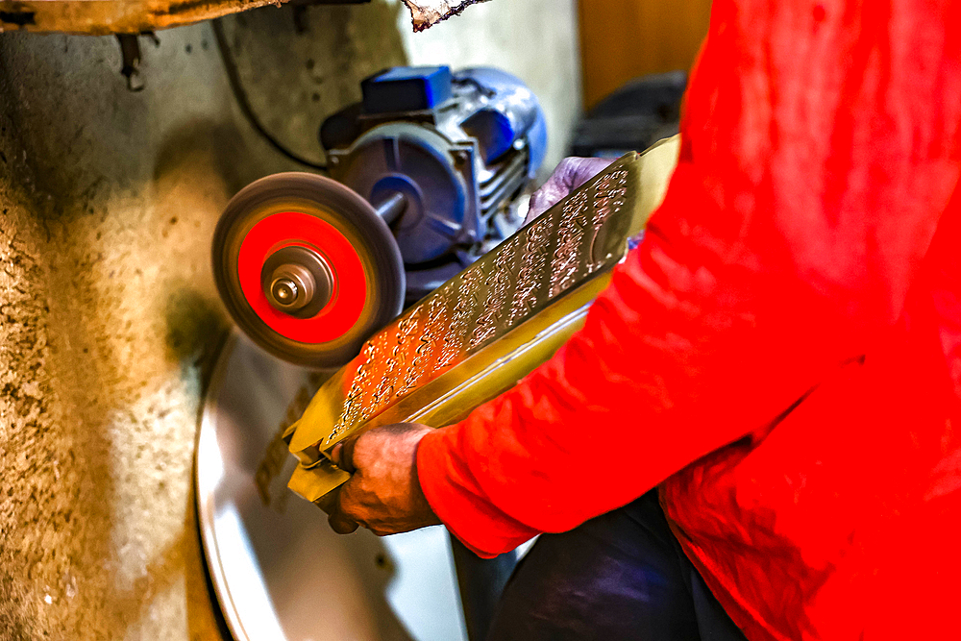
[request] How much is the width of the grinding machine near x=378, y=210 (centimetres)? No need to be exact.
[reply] about 17 centimetres
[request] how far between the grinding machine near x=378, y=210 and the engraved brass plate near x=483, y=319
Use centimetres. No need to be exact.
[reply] about 18 centimetres
